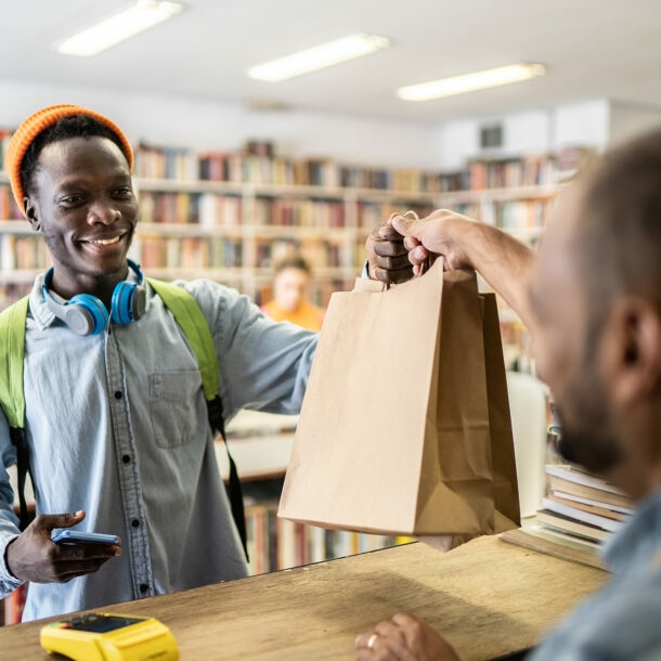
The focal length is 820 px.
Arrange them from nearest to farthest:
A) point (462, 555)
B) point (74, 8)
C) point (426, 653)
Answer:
point (426, 653) → point (462, 555) → point (74, 8)

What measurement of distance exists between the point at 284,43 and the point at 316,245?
2.62m

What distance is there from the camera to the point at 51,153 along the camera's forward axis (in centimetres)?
146

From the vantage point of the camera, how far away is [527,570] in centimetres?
124

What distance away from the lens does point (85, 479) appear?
1375 mm

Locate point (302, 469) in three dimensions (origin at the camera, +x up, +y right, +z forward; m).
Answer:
(-0.19, -0.04, 1.09)

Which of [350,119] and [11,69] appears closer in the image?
[11,69]

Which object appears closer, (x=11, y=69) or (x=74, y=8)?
(x=74, y=8)

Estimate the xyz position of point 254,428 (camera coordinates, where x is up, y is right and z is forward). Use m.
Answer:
(-0.48, -0.37, 3.97)

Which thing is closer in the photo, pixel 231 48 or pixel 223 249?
pixel 231 48

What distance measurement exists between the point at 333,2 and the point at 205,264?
3.10 metres

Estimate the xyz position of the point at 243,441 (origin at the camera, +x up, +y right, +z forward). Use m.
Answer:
(-0.40, -0.32, 2.97)

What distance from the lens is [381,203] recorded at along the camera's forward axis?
7.94 meters

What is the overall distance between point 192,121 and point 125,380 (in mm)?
5872

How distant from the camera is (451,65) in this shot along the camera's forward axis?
18.6 feet

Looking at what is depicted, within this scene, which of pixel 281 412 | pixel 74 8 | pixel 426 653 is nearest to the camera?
pixel 426 653

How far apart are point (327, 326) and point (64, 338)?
53 centimetres

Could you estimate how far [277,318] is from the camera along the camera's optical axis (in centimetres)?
568

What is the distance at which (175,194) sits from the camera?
681 cm

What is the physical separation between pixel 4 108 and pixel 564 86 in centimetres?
426

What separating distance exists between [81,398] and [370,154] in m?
6.86

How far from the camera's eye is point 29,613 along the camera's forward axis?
1.39m

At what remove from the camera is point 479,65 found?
223 inches
